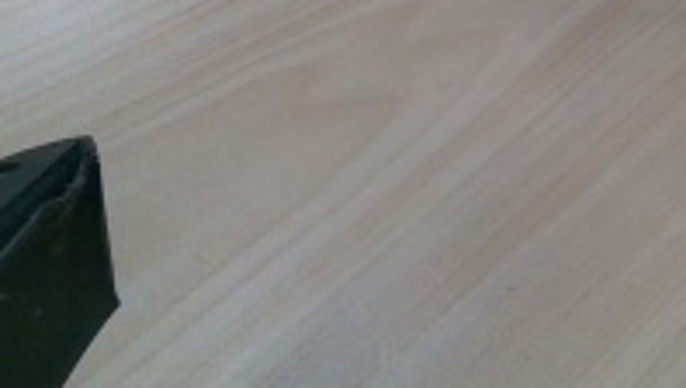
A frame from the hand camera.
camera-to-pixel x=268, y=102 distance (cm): 18.1
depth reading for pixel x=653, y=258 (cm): 16.6
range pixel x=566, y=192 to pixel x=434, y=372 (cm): 5.5
